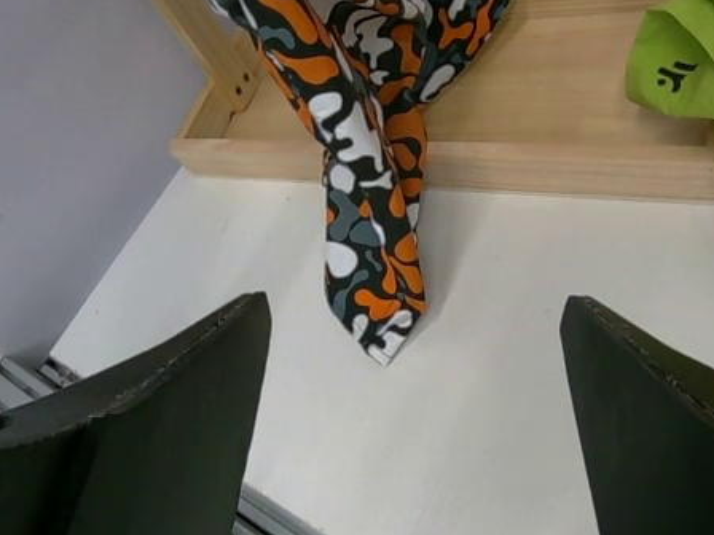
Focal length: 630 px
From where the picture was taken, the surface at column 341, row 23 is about 497 millimeters away.
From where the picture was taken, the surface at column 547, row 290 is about 469 millimeters away.
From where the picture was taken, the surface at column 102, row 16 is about 684 millimeters away.
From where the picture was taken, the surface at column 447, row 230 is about 538 millimeters away.
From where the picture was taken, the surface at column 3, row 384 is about 700 millimeters away.
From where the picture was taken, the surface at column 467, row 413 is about 445 millimeters away.
